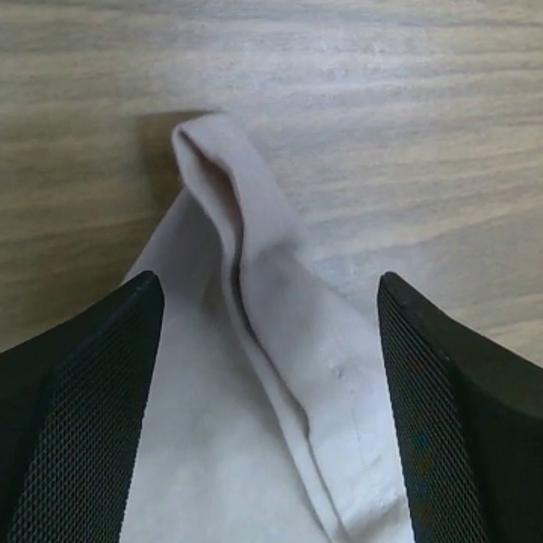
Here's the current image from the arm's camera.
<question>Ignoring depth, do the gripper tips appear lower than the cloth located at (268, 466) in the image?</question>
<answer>No.</answer>
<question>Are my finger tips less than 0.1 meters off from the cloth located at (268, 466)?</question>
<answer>Yes.</answer>
